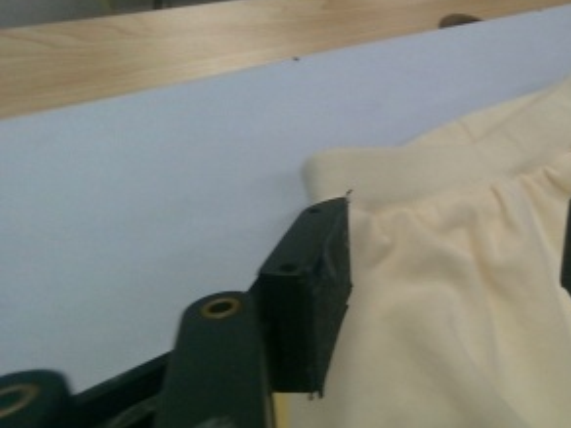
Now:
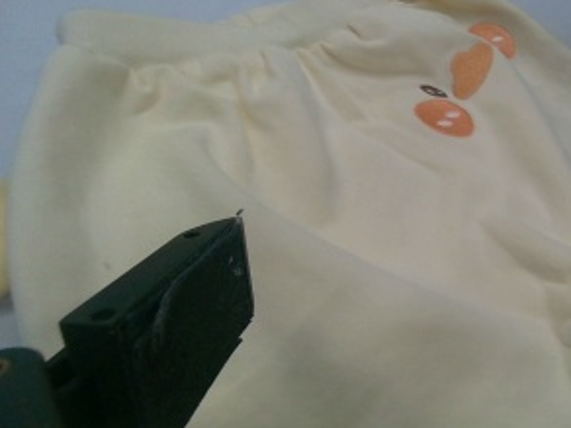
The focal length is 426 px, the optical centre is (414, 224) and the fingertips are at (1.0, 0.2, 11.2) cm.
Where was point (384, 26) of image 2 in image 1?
out of view
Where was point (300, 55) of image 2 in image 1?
[523, 184]
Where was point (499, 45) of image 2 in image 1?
out of view
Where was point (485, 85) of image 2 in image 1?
out of view
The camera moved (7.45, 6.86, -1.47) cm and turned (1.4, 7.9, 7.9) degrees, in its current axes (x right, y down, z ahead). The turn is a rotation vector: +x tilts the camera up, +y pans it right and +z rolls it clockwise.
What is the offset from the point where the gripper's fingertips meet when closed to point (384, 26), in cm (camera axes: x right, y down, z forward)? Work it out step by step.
In image 1: out of view, so can't triangulate
Depth ≈ 23.6 cm
Right of the camera = (x - centre x) · depth / focal length = (384 - 414) · 23.6 / 426 = -1.7 cm
Down from the camera = (y - centre y) · depth / focal length = (26 - 224) · 23.6 / 426 = -11.0 cm
From the fingertips = (right, down, depth) - fingertips = (-1.7, -11.0, 23.6) - (1.0, 0.2, 11.2) = (-2.7, -11.2, 12.4) cm
Between the fingers? no
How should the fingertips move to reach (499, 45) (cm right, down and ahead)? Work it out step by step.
In image 1: out of view, so can't triangulate
Depth ≈ 26.3 cm
Right of the camera = (x - centre x) · depth / focal length = (499 - 414) · 26.3 / 426 = 5.2 cm
Down from the camera = (y - centre y) · depth / focal length = (45 - 224) · 26.3 / 426 = -11.1 cm
From the fingertips = (right, down, depth) - fingertips = (5.2, -11.1, 26.3) - (1.0, 0.2, 11.2) = (4.2, -11.3, 15.1) cm
Between the fingers? no
